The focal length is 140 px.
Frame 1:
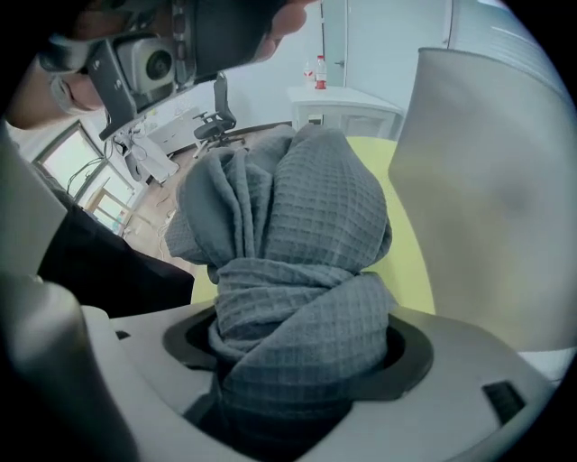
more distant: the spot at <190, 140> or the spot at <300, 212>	the spot at <190, 140>
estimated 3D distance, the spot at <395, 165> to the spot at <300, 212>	10 inches
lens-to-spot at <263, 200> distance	3 inches
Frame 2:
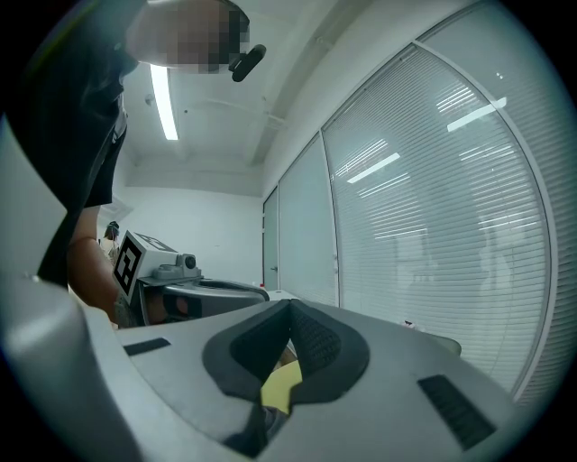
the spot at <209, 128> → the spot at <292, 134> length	64 inches
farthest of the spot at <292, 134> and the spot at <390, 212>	the spot at <292, 134>
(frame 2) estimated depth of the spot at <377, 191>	26 inches
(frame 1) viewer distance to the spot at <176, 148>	80 inches
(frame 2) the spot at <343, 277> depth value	34 inches
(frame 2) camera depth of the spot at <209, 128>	77 inches
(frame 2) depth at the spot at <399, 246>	22 inches
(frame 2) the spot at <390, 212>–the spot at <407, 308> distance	19 inches
